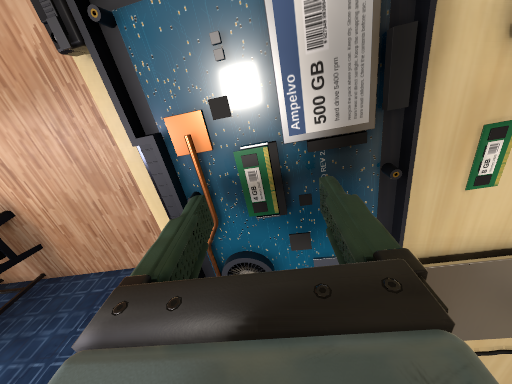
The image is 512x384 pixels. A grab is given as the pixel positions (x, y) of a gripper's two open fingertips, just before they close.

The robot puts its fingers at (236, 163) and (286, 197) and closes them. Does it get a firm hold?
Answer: No

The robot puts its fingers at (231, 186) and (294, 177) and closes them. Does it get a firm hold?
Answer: Yes

